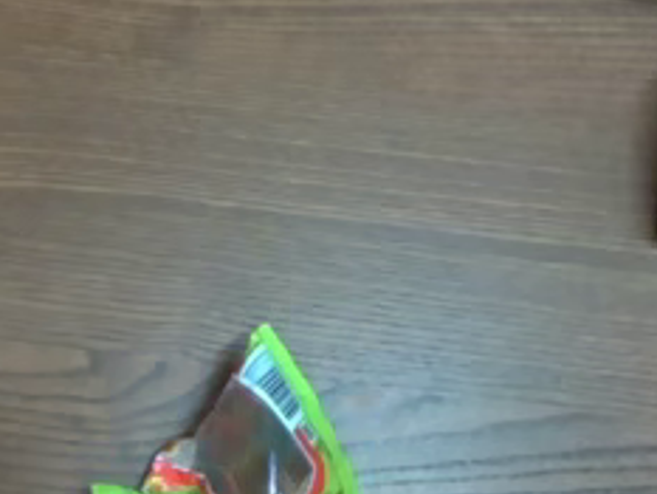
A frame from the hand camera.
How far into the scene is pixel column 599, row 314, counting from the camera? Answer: It's 0.525 m away.
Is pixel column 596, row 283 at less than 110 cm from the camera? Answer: Yep
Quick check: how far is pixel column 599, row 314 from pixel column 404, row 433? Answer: They're about 0.130 m apart.
